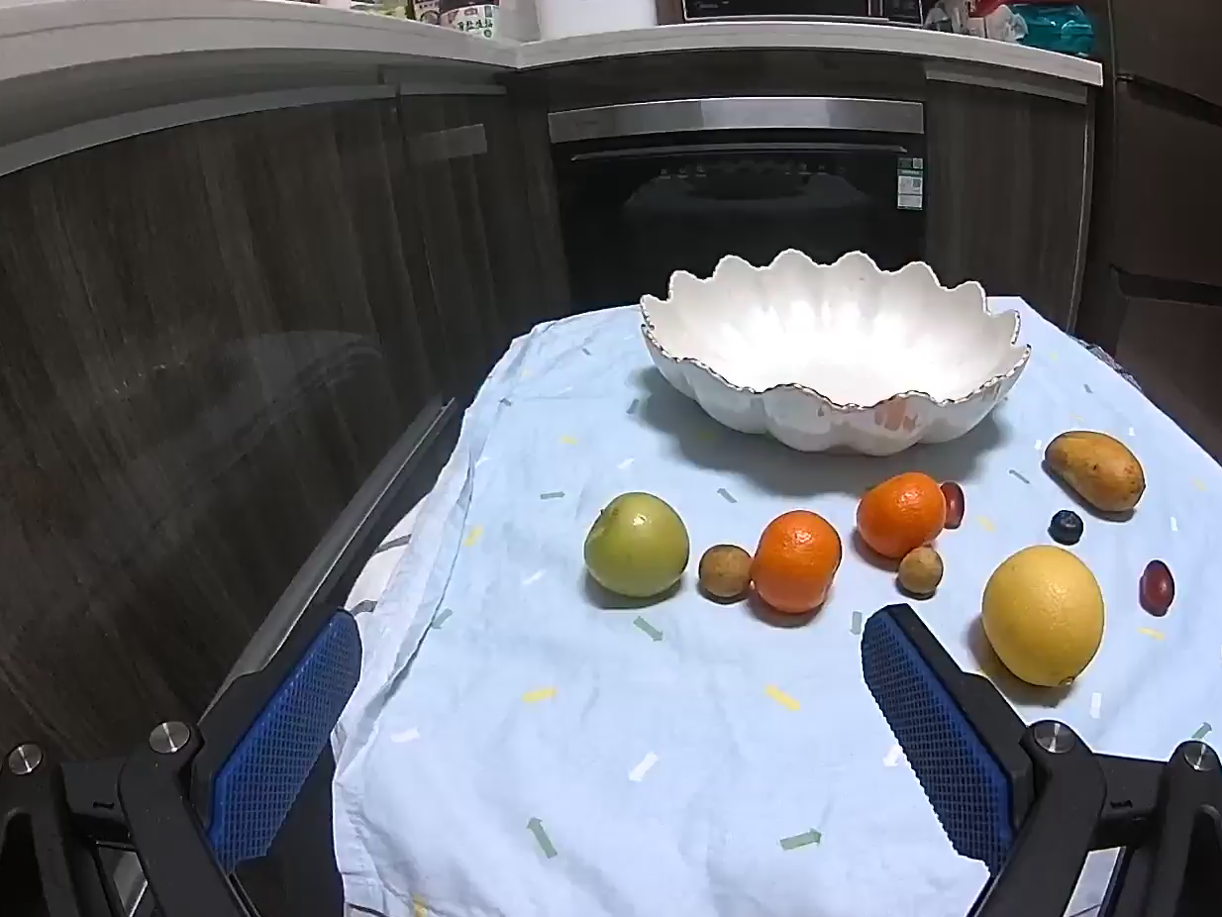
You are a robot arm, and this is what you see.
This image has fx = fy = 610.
If someone meant to list the green apple and the yellow lemon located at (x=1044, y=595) from left to right but mistakenly went right to left, which would they name first, the yellow lemon or the green apple?
the yellow lemon
Cropping steadily from the left border, which object starts losing pixels first: the green apple or the yellow lemon?
the green apple
